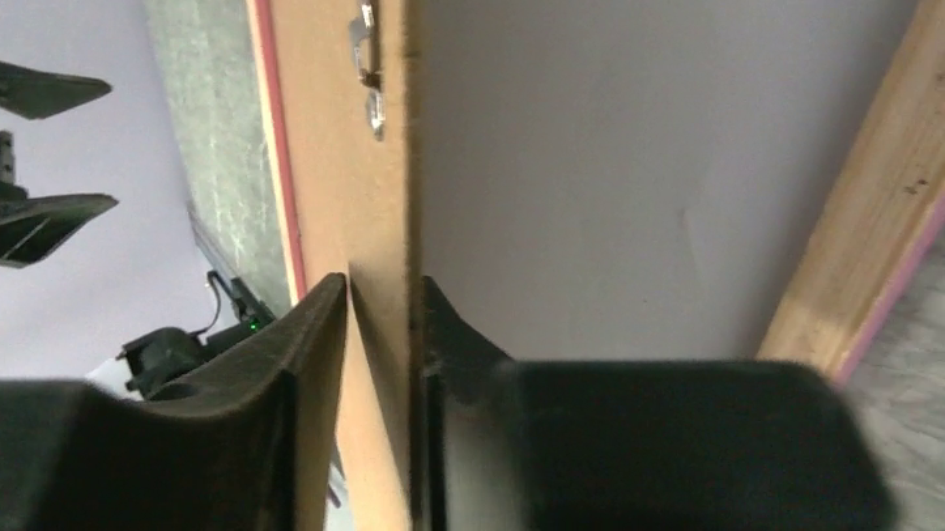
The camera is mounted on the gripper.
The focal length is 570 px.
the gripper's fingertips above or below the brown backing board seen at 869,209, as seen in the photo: below
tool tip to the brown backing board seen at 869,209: 11.5 cm
